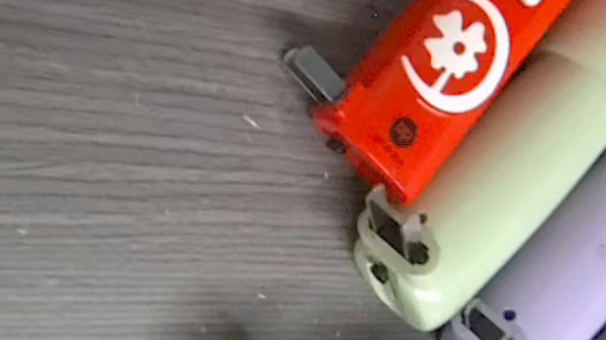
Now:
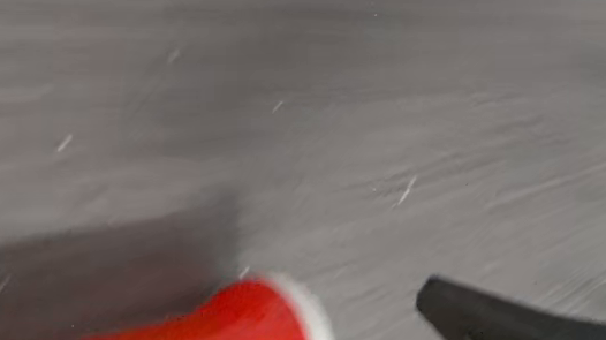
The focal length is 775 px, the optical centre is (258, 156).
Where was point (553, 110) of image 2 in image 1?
out of view
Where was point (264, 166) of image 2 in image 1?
out of view
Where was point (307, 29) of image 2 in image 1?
out of view
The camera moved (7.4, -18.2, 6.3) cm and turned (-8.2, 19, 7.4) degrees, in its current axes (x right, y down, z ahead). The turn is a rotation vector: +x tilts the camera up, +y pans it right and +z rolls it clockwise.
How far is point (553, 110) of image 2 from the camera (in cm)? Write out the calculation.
Match in image 1: out of view, so can't triangulate
Depth ≈ 47.1 cm
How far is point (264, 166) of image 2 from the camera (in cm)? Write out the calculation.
Match in image 1: out of view, so can't triangulate
Depth ≈ 28.1 cm
